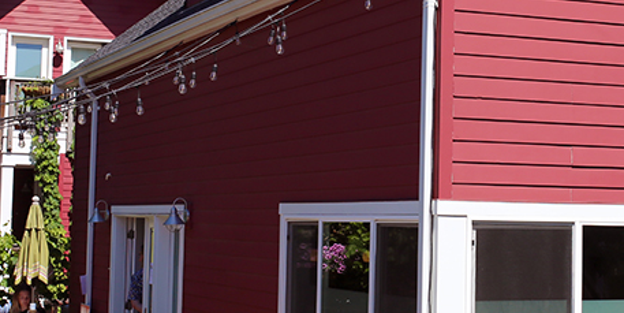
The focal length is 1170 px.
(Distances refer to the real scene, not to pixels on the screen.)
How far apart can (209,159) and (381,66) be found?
12.3 ft

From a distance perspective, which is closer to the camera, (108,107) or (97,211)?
(108,107)

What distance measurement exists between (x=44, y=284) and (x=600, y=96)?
13448 mm

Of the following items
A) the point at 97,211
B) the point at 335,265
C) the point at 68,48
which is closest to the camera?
the point at 335,265

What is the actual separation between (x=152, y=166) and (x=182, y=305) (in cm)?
193

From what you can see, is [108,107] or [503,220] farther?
[108,107]

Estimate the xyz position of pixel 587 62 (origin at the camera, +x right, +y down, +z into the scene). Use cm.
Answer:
(188, -64, 782)

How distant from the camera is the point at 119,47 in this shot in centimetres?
1440

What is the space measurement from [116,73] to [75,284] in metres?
3.32

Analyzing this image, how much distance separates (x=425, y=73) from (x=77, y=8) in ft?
58.1

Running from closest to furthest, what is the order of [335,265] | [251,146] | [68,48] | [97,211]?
[335,265], [251,146], [97,211], [68,48]

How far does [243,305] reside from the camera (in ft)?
34.9

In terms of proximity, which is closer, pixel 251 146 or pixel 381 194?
pixel 381 194

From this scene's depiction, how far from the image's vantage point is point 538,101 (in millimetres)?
7668

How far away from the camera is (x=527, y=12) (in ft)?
25.3

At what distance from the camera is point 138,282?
13.9m

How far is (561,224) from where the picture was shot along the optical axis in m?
7.66

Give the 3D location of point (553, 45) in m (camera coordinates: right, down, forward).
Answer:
(1.63, -0.75, 7.74)

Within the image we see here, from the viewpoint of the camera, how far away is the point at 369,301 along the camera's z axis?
8.51 metres

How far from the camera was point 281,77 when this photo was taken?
32.8ft

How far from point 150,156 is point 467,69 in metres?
6.69

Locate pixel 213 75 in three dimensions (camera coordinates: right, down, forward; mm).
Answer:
(-824, -683, 9949)

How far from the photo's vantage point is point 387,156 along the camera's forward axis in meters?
8.12
